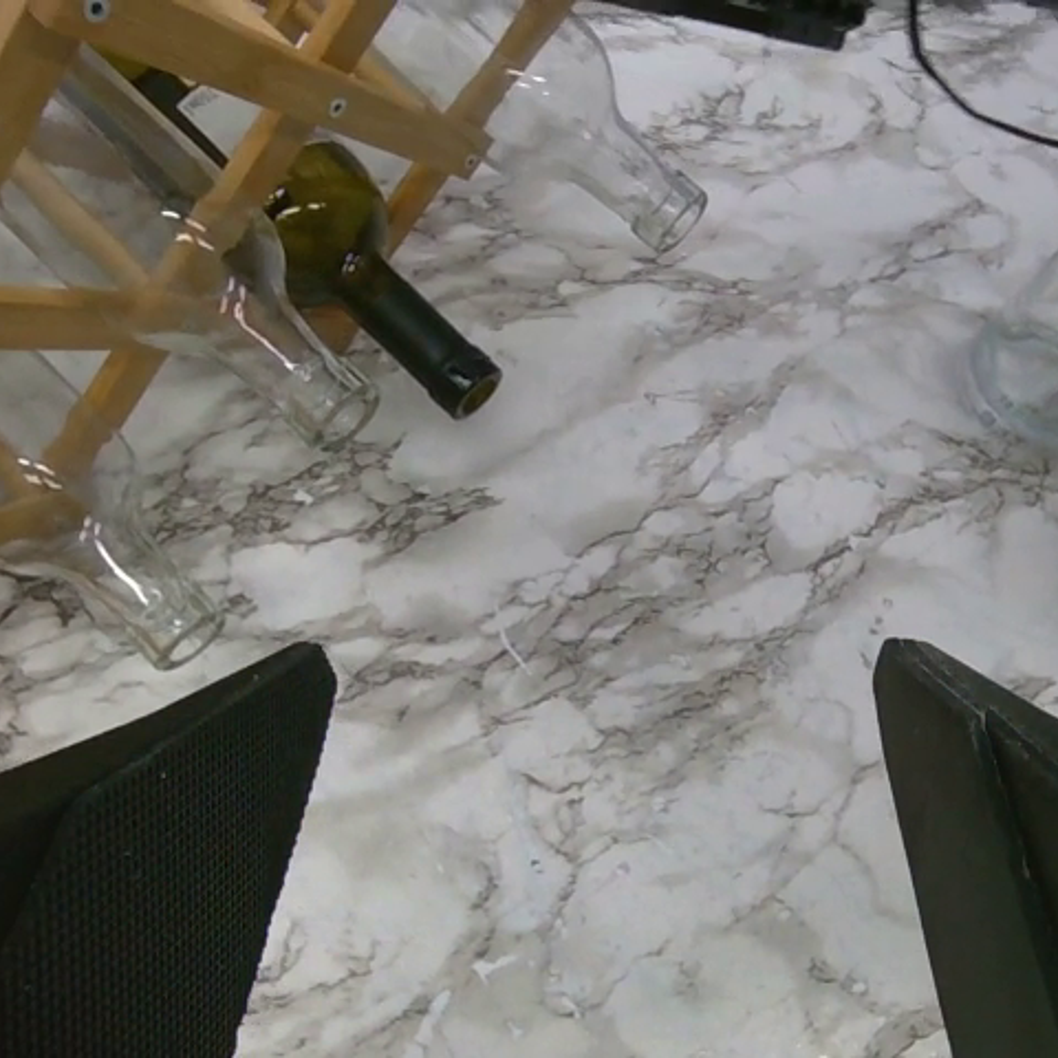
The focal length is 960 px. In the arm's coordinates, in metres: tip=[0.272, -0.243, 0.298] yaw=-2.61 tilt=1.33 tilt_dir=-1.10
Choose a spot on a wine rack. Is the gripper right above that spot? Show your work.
Wine rack: at (285, 54)
Where the gripper would land: (450, 872)
Gap right in the image ≈ -0.087 m
Gap up in the image ≈ 0.224 m
Image right, in the arm's axes = (cos(yaw), sin(yaw)) = (cos(-2.61), sin(-2.61)) = (-0.862, -0.507)
Image up, in the arm's axes = (-sin(yaw), cos(yaw)) = (0.507, -0.862)
Move = gap right * image right + gap up * image up = -0.087 * (-0.862, -0.507) + 0.224 * (0.507, -0.862) = (0.189, -0.149) m
Target = tip + move = (0.272, -0.243) + (0.189, -0.149) = (0.461, -0.392) m
Length of the move = sqrt(0.189^2 + (-0.149)^2) = 0.241 m
Lined up (within 0.02 m)? 0.241 >= 0.02, so no
